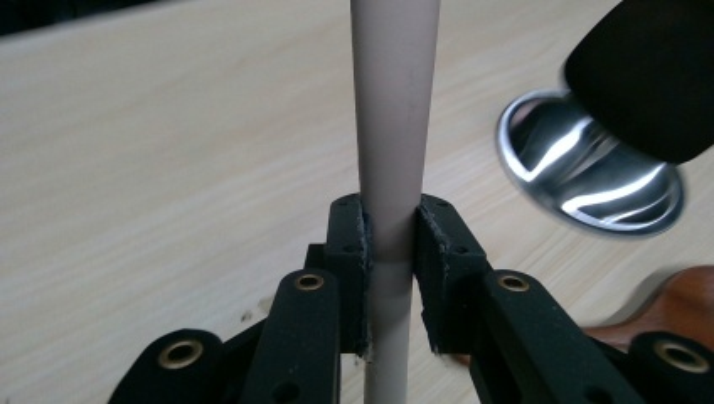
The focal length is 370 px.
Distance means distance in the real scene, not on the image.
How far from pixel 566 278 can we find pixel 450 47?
0.769 feet

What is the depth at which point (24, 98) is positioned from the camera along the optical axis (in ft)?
0.875

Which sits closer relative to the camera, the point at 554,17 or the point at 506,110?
the point at 506,110

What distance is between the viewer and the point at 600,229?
0.251m

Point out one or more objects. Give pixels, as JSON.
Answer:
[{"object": "handle", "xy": [393, 127]}]

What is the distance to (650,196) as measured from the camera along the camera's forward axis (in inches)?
10.55

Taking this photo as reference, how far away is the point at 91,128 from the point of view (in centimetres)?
25.8

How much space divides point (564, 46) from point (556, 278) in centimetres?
26.4

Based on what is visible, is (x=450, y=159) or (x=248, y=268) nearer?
(x=248, y=268)

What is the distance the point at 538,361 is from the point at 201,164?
246mm

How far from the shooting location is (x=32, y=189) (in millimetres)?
230

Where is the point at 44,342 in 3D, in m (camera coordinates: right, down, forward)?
(-0.159, 0.072, 0.185)

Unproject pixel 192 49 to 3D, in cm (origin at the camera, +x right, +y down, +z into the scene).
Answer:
(-14.2, -13.2, 31.4)

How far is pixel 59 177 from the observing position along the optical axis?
23.6 cm

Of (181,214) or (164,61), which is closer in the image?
(181,214)

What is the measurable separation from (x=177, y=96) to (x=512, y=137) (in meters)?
0.264

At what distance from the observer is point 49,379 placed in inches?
6.96

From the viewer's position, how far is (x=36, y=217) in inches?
8.64
